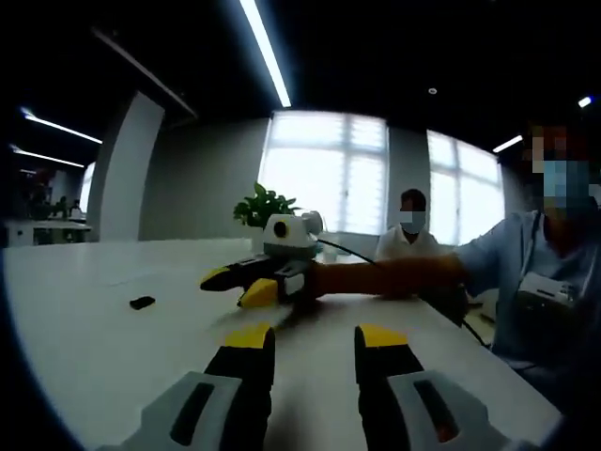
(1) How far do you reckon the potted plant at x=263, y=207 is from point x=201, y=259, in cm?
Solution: about 51.3 cm
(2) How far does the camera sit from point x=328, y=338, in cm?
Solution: about 21.3 cm
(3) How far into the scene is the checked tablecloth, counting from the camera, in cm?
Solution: not in this picture
